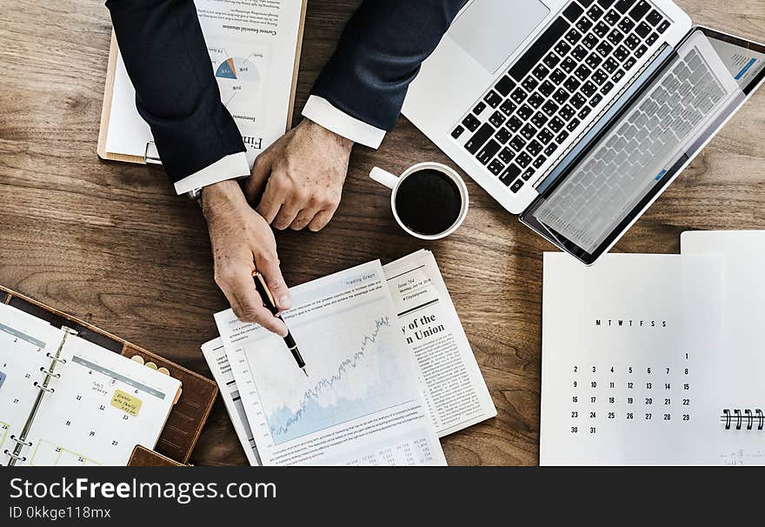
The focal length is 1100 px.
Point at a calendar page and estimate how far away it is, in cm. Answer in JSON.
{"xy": [630, 359], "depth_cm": 129.2}
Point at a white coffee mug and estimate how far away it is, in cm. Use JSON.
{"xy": [410, 170], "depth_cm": 125.4}
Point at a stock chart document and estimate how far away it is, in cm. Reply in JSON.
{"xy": [337, 381], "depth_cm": 128.5}
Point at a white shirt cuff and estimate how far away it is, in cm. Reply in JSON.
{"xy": [342, 123], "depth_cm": 125.2}
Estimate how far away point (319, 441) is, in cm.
128.2
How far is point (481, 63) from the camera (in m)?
1.281
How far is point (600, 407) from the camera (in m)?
1.288
